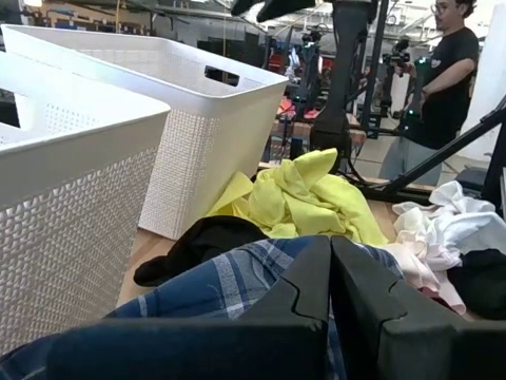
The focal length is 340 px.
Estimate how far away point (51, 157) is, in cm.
13.7
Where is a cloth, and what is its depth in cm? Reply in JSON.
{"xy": [299, 202], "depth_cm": 47.4}
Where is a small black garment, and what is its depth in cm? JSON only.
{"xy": [217, 233], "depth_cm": 37.4}
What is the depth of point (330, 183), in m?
0.50
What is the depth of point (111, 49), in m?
0.59
